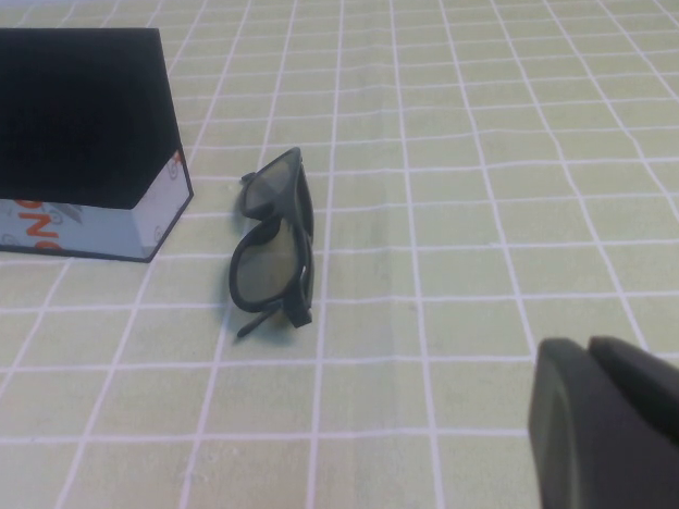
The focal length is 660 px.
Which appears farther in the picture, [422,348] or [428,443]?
[422,348]

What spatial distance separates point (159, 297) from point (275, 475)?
0.131 m

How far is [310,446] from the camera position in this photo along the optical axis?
274mm

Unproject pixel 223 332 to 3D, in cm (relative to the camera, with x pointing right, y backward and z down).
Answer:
(-5.8, -32.9, 3.9)

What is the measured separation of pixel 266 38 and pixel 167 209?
1.028 ft

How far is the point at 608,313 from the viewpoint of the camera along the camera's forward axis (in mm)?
325

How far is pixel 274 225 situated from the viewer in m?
0.370

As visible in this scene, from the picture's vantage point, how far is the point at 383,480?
260 millimetres

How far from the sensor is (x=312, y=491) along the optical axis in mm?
258

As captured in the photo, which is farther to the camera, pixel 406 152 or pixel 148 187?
pixel 406 152

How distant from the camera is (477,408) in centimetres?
28.4

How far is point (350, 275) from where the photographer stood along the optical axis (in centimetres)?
35.8

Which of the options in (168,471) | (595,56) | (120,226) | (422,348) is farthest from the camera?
(595,56)

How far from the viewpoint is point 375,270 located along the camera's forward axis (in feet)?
1.181

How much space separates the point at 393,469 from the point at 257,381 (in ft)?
0.251

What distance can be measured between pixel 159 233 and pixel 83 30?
117 millimetres

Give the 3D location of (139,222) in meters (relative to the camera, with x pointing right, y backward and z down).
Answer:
(-0.110, -0.365, -0.018)

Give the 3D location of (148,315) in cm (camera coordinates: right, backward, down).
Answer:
(-9.9, -34.1, 3.2)

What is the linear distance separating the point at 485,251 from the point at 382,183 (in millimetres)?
93

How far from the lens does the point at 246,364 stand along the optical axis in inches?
12.22

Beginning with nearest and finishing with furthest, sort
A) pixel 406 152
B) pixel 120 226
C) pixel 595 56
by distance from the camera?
pixel 120 226 < pixel 406 152 < pixel 595 56

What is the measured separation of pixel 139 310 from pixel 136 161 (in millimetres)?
92

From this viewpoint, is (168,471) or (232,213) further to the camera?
(232,213)
